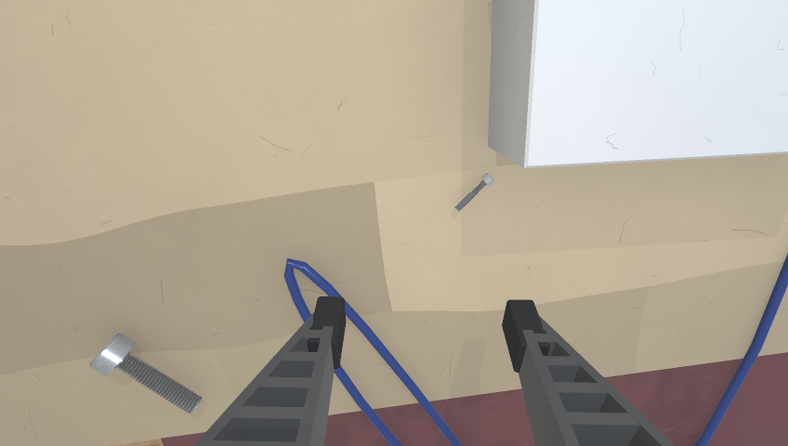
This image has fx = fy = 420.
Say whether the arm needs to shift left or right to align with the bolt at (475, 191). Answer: Right
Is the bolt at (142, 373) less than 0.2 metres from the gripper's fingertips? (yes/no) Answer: Yes
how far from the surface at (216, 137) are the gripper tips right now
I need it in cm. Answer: Around 9.5 centimetres
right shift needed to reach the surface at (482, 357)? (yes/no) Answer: Yes
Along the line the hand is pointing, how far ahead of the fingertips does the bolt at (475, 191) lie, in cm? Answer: Around 3.3 centimetres
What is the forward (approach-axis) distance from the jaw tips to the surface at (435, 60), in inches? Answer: Around 1.8 inches
